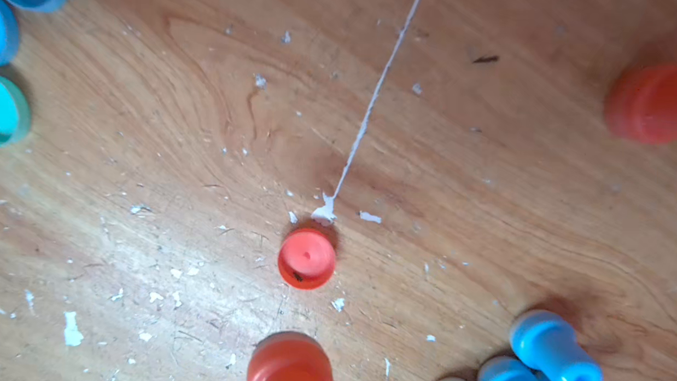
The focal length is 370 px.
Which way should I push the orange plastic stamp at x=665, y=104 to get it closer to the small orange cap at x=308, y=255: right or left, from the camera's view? left
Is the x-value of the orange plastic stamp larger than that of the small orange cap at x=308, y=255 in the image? yes
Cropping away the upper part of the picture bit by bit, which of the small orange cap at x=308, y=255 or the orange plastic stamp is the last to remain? the small orange cap
